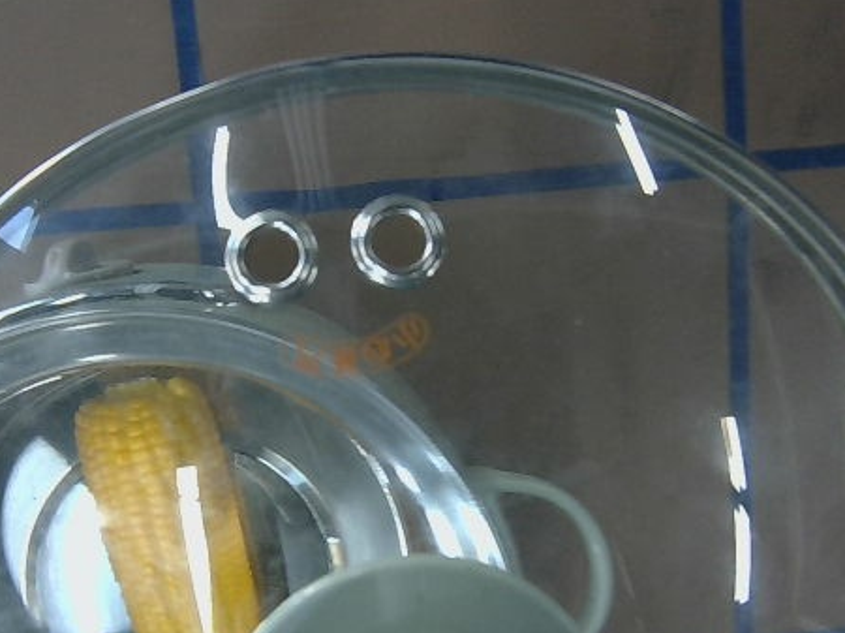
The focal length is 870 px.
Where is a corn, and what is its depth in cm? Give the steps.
Pixel: (151, 451)
Edges: (123, 594), (248, 553)
Size in the image = √((248 − 123)² + (594 − 553)²) = 132 px
Actual size ≈ 4.0 cm
Distance from the camera = focal length × actual size ÷ size in the image = 870 × 4.0 ÷ 132 = 26.4 cm
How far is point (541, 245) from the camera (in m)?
0.373
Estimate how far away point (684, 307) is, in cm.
37.5
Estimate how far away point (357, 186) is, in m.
0.354
